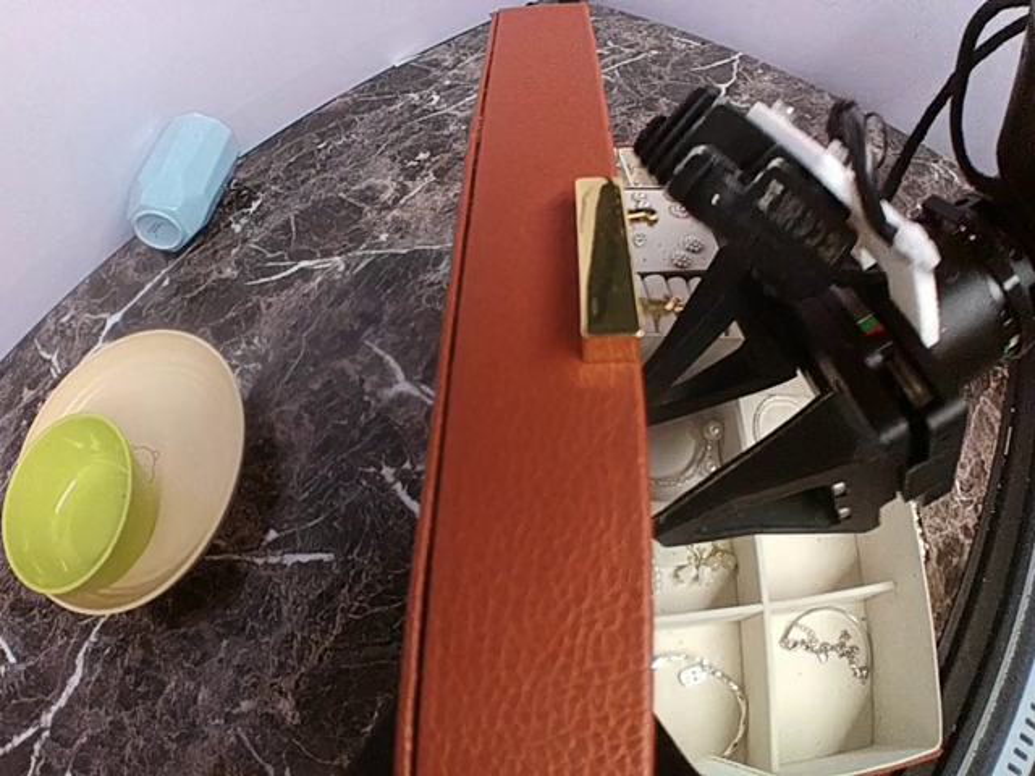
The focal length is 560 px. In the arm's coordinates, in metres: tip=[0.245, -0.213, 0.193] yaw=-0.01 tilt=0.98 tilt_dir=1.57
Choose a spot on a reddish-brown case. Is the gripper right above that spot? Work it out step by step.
Reddish-brown case: pixel (526, 678)
Going straight down, the gripper lands at: (517, 684)
Gap right in the picture ≈ 0.001 m
Gap up in the picture ≈ 0.000 m
Picture right, in the arm's axes = (cos(yaw), sin(yaw)) = (cos(-0.01), sin(-0.01)) = (1.000, -0.010)
Picture up, in the arm's axes = (-sin(yaw), cos(yaw)) = (0.010, 1.000)
Move = gap right × picture right + gap up × picture up = 0.001 × (1.000, -0.010) + 0.000 × (0.010, 1.000) = (0.001, 0.000) m
Goal = tip + move = (0.245, -0.213) + (0.001, 0.000) = (0.246, -0.213) m
Distance to move = √(0.001² + 0.000²) = 0.001 m
Lined up (within 0.02 m)? 0.001 < 0.02, so yes
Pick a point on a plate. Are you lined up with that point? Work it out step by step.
Plate: pixel (164, 387)
Going straight down, the gripper lands at: (517, 684)
Gap right in the picture ≈ -0.243 m
Gap up in the picture ≈ 0.181 m
Picture right, in the arm's axes = (cos(yaw), sin(yaw)) = (cos(-0.01), sin(-0.01)) = (1.000, -0.010)
Picture up, in the arm's axes = (-sin(yaw), cos(yaw)) = (0.010, 1.000)
Move = gap right × picture right + gap up × picture up = -0.243 × (1.000, -0.010) + 0.181 × (0.010, 1.000) = (-0.241, 0.183) m
Goal = tip + move = (0.245, -0.213) + (-0.241, 0.183) = (0.004, -0.030) m
Distance to move = √((-0.241)² + 0.183²) = 0.303 m
Lined up (within 0.02 m)? 0.303 ≥ 0.02, so no
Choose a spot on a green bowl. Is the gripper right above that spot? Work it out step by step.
Green bowl: pixel (81, 505)
Going straight down, the gripper lands at: (517, 684)
Gap right in the picture ≈ -0.282 m
Gap up in the picture ≈ 0.087 m
Picture right, in the arm's axes = (cos(yaw), sin(yaw)) = (cos(-0.01), sin(-0.01)) = (1.000, -0.010)
Picture up, in the arm's axes = (-sin(yaw), cos(yaw)) = (0.010, 1.000)
Move = gap right × picture right + gap up × picture up = -0.282 × (1.000, -0.010) + 0.087 × (0.010, 1.000) = (-0.281, 0.090) m
Goal = tip + move = (0.245, -0.213) + (-0.281, 0.090) = (-0.036, -0.123) m
Distance to move = √((-0.281)² + 0.090²) = 0.295 m
Lined up (within 0.02 m)? 0.295 ≥ 0.02, so no
